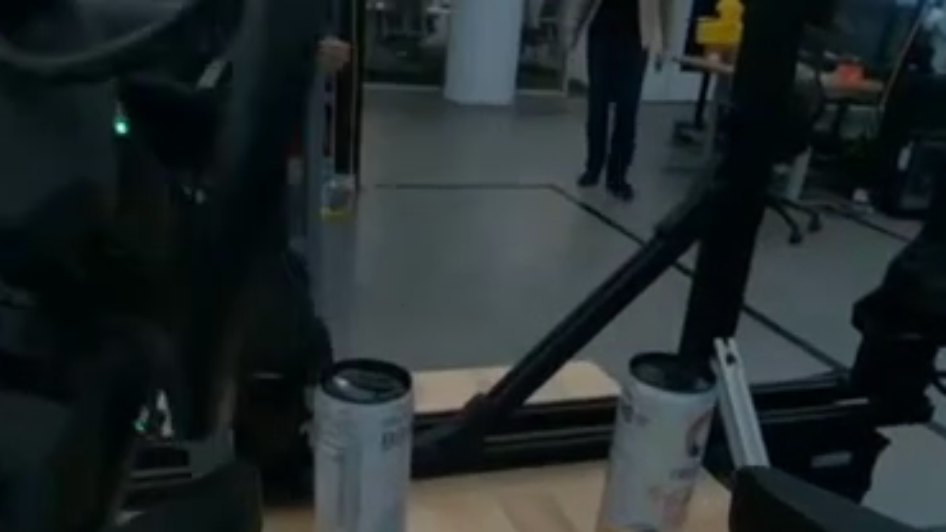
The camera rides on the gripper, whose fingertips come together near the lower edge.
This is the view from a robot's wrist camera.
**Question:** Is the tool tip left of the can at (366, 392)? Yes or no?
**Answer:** no

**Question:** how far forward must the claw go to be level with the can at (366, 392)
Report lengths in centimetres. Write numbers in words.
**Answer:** thirty-three centimetres

